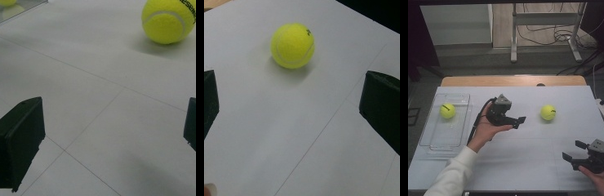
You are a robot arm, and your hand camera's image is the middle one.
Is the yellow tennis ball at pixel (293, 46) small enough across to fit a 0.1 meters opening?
Yes.
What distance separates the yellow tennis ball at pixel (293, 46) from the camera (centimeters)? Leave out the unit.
24.2
